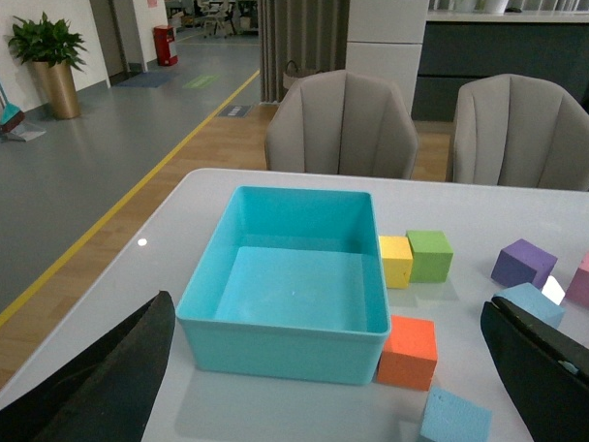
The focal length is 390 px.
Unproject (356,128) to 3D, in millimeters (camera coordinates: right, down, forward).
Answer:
(165, -245, 1030)

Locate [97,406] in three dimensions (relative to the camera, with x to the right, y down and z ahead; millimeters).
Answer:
(-35, 33, 67)

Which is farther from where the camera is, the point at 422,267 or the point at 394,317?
the point at 422,267

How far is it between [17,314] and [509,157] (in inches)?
71.98

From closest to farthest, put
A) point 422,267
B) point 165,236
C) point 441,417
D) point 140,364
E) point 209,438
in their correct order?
point 140,364
point 441,417
point 209,438
point 422,267
point 165,236

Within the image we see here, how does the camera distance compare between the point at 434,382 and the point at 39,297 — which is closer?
the point at 434,382

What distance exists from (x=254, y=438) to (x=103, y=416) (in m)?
0.388

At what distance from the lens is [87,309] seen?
0.564 metres

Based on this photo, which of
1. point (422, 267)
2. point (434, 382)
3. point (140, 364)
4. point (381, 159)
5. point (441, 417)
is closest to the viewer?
point (140, 364)

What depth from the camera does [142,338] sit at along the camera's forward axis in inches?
3.21

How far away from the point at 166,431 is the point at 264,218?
37.8cm

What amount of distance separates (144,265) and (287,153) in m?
0.525

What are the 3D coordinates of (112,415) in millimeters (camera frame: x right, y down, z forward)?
(-35, 37, 72)

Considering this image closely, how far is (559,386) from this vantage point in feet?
0.249

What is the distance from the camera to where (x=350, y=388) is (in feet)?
1.489

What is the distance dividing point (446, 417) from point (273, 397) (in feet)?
0.621

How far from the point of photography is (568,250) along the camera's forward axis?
696 mm

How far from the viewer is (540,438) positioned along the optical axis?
82 mm

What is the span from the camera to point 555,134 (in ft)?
3.317

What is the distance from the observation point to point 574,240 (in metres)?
0.723

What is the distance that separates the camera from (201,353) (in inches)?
17.48

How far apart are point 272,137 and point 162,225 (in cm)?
39.7
